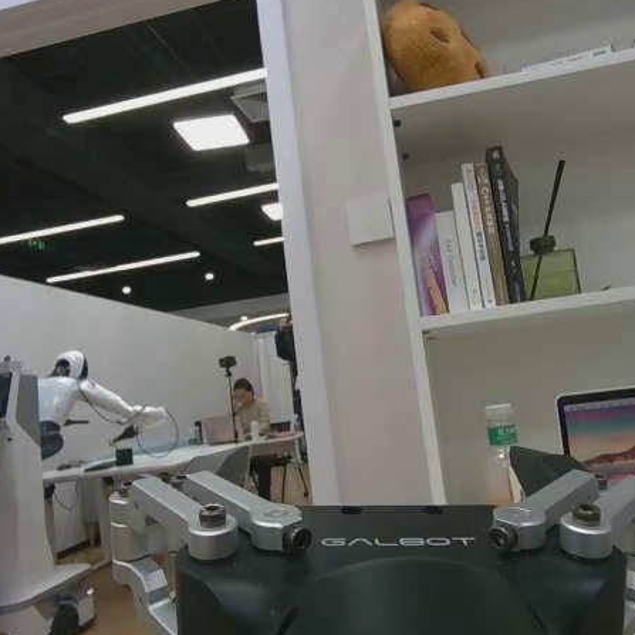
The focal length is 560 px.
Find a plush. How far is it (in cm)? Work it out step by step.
Position in the image: (429, 51)
Edges: (388, 56), (464, 31)
Span in the image = √((464 − 388)² + (56 − 31)²) = 80 px
True span ≈ 13.3 cm
Depth = focal length × true span ÷ span in the image = 560 × 13.3 ÷ 80 = 93.1 cm
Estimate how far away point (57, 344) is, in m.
4.376
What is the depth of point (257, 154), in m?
5.929
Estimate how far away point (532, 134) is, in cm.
100.2
